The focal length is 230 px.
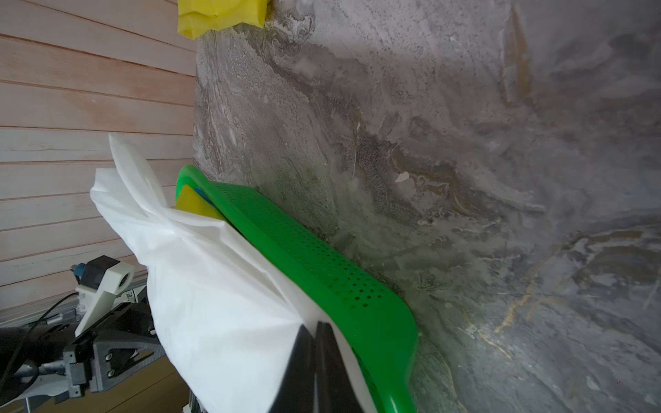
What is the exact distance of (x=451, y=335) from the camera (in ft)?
0.612

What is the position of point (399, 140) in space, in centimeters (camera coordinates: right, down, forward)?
(6.6, -4.9, 19.2)

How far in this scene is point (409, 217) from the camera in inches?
7.73

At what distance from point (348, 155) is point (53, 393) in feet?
1.407

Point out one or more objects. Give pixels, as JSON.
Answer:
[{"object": "basket", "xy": [321, 271]}]

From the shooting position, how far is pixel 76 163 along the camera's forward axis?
1.610 feet

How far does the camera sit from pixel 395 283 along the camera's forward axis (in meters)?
0.216

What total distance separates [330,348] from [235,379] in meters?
0.073

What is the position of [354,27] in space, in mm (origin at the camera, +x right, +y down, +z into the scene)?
(30, -148, 206)

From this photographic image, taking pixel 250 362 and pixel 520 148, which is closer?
pixel 250 362

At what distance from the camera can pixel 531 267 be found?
0.145 meters

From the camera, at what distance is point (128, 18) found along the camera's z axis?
42.1 centimetres

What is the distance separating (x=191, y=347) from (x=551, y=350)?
224 mm

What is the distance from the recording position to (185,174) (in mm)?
277

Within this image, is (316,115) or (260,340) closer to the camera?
(260,340)

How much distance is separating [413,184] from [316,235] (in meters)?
0.135

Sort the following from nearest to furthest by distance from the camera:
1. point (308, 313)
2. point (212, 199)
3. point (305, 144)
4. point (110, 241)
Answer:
1. point (308, 313)
2. point (212, 199)
3. point (305, 144)
4. point (110, 241)

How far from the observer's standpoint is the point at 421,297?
0.656 feet
